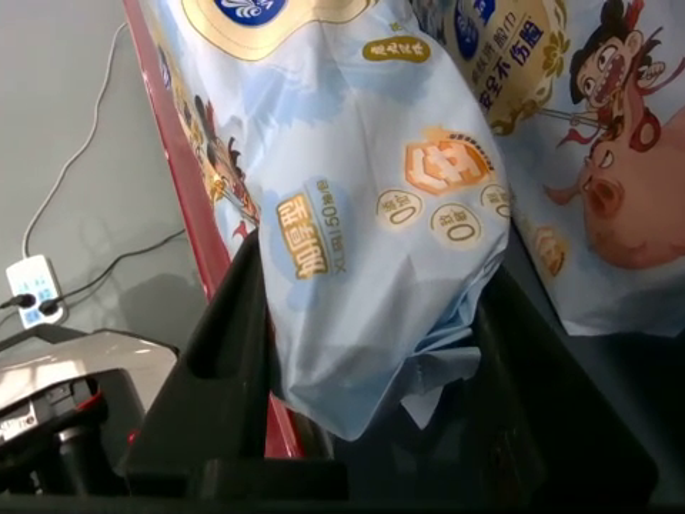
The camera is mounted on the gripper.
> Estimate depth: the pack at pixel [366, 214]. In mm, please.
approximately 96 millimeters
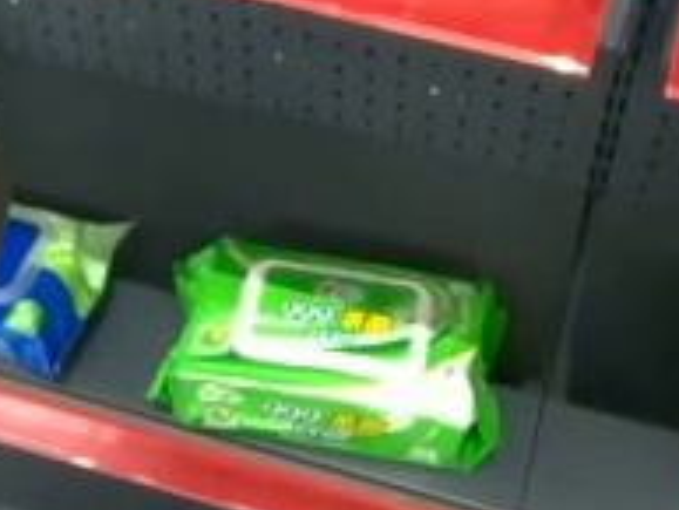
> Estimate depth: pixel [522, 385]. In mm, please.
approximately 729 millimeters
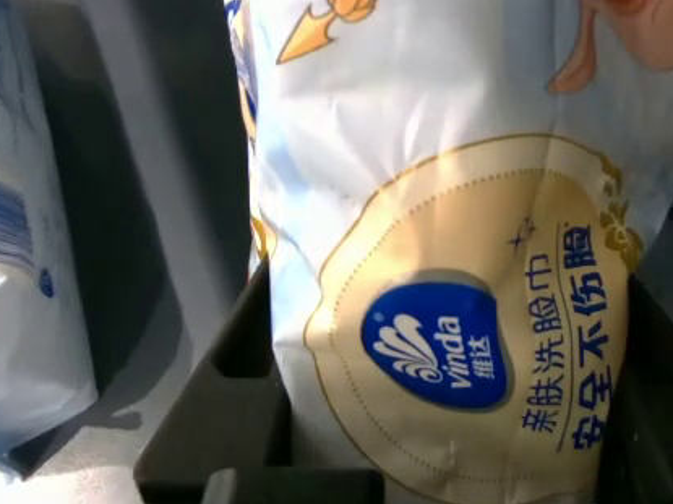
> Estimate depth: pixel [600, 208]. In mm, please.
approximately 70 millimeters
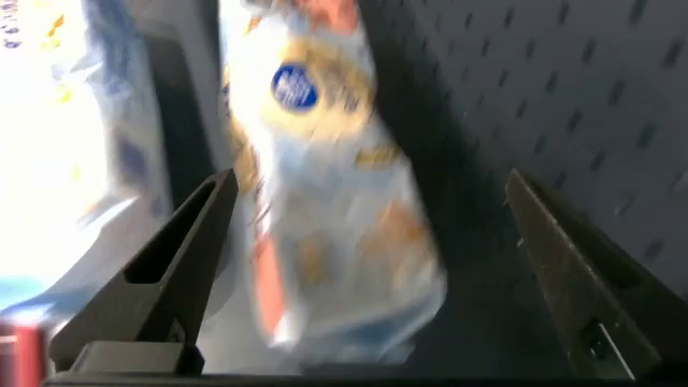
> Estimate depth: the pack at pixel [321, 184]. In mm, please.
approximately 149 millimeters
